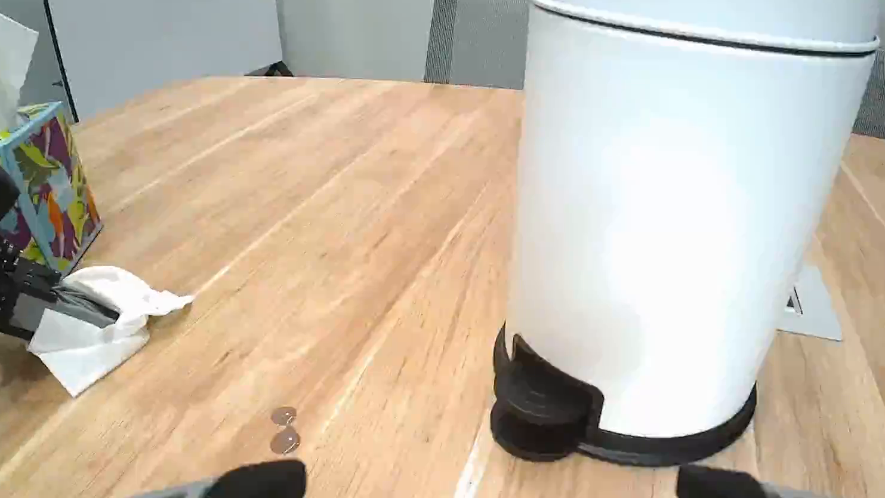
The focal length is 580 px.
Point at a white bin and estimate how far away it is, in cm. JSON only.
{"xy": [696, 74], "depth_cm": 21.6}
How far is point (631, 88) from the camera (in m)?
0.230
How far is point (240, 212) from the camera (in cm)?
58.2
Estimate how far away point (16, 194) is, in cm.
34.5
